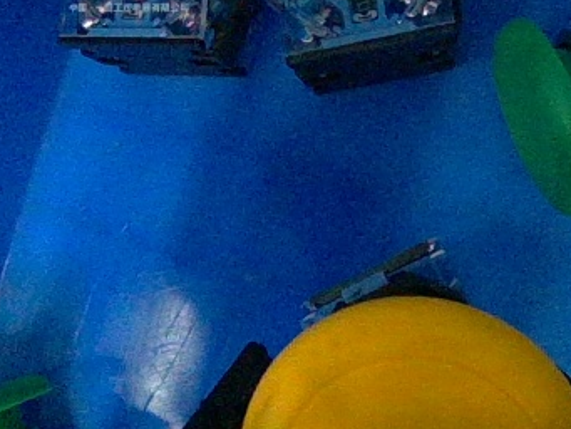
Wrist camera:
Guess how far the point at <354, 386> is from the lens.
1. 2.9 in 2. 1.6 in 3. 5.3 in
1

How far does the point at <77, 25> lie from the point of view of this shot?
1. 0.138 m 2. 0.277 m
1

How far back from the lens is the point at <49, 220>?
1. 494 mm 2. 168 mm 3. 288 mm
2

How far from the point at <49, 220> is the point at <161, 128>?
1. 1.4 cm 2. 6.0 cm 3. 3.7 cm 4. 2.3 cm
3

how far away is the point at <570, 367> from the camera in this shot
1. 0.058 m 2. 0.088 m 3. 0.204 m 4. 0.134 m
4

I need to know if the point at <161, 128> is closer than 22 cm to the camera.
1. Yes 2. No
1

